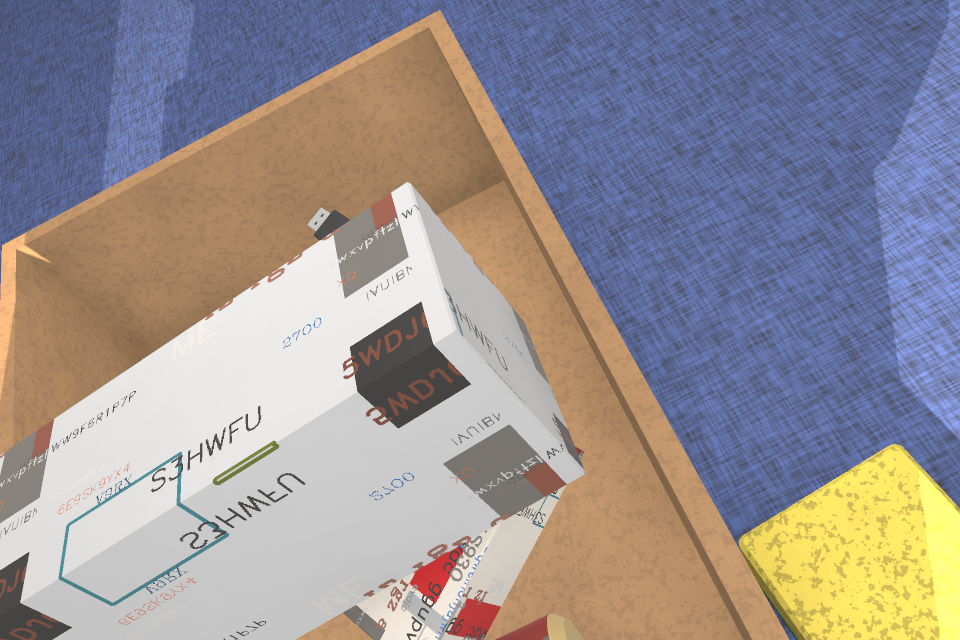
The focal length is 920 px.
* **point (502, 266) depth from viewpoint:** 0.51m.
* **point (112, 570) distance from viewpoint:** 0.27m.
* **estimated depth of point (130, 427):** 0.30m.
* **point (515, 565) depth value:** 0.32m.
